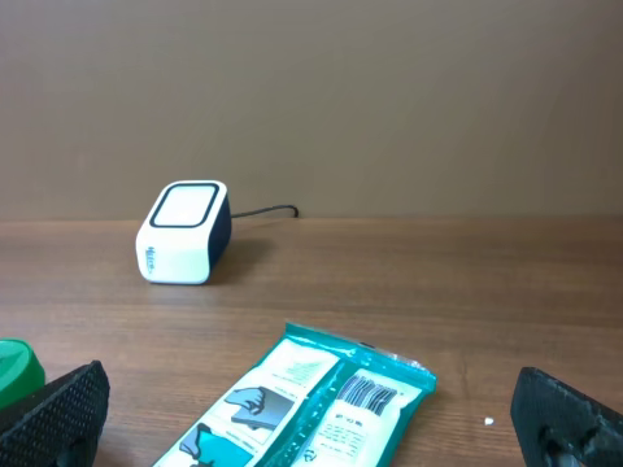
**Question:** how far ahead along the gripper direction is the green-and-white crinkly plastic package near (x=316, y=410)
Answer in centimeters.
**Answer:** Close to 14.2 cm.

